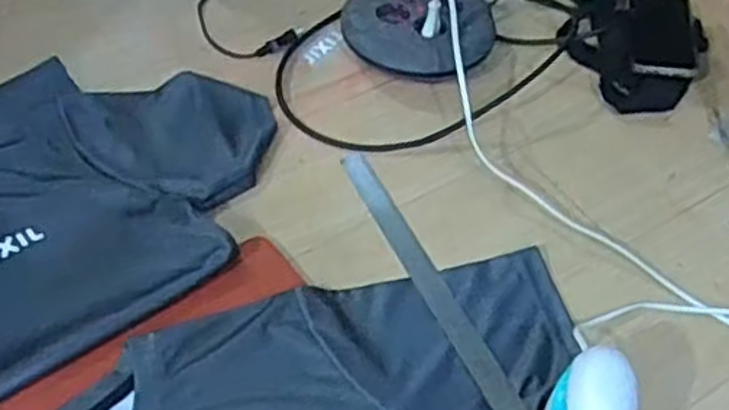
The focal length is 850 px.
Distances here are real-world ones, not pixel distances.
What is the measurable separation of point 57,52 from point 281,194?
1.050ft

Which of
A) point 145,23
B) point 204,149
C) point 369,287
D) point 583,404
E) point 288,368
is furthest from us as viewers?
point 145,23

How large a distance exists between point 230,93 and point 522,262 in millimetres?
346

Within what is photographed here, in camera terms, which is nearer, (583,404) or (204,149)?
(583,404)

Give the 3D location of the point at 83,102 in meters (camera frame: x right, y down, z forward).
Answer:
(-0.282, -0.103, 0.875)

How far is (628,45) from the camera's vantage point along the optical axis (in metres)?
0.95

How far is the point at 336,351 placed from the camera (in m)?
0.70

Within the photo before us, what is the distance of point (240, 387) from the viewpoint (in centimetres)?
67.1

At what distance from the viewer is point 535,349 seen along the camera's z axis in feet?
2.34

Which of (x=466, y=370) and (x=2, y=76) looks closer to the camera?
(x=466, y=370)

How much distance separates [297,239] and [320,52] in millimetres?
261

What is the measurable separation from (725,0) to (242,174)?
0.67 metres

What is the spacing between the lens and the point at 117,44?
957mm

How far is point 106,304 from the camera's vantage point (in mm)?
720

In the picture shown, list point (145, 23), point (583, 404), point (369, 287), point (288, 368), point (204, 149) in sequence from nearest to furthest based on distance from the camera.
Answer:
point (583, 404) → point (288, 368) → point (369, 287) → point (204, 149) → point (145, 23)

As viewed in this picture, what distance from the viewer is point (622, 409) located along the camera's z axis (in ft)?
1.89

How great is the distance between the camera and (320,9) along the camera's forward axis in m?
0.97

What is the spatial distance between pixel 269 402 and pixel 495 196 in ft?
1.00

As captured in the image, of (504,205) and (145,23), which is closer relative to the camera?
(504,205)

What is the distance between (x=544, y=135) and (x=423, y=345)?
29.9cm

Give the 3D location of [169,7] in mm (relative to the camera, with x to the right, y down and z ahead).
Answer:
(-224, -227, 1008)

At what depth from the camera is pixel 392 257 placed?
77.5 centimetres

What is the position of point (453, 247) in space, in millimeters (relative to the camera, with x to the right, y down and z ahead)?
(83, 39, 792)
